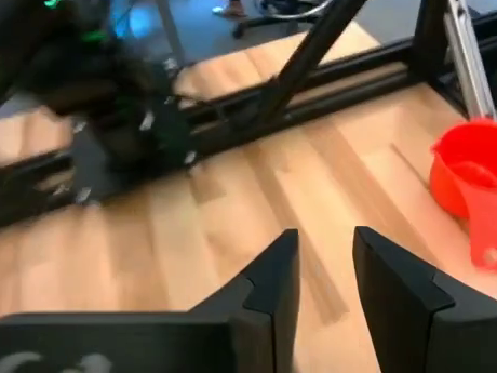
1. What is the forward (approach-axis) distance from the jaw tips to the red cup at <485, 174>?
229 mm
